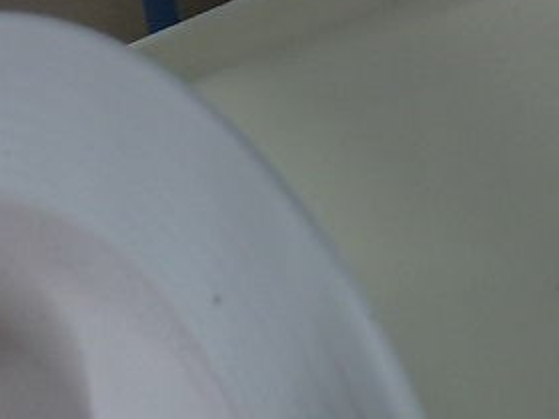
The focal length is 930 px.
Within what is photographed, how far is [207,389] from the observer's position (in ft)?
0.451

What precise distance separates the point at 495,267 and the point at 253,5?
88mm

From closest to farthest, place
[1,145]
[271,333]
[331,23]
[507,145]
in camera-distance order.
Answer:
1. [271,333]
2. [1,145]
3. [507,145]
4. [331,23]

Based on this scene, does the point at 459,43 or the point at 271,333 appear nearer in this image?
the point at 271,333

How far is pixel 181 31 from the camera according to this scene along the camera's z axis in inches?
9.54

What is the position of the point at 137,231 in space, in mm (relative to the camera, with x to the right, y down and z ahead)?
(-19, 3, 122)

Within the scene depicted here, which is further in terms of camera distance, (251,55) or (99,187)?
(251,55)

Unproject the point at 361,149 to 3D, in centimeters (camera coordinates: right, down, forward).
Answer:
(1.9, -1.4, 21.9)

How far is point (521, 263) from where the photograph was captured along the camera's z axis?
0.643 feet

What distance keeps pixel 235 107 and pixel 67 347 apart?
0.100 meters

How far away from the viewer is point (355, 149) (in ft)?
0.721

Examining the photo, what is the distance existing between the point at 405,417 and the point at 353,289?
0.051 feet

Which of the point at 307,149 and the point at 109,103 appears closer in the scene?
the point at 109,103

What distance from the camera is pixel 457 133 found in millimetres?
207

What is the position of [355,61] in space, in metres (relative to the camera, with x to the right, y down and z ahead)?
(0.017, -0.034, 0.221)

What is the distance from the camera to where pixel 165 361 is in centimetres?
14.3

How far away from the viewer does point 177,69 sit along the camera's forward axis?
0.809 ft

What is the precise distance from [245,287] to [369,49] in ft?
0.392

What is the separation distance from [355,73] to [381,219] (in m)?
0.035

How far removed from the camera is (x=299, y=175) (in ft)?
0.747

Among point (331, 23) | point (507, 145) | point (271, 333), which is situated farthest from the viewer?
point (331, 23)

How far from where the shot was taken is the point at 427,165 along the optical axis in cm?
21.0
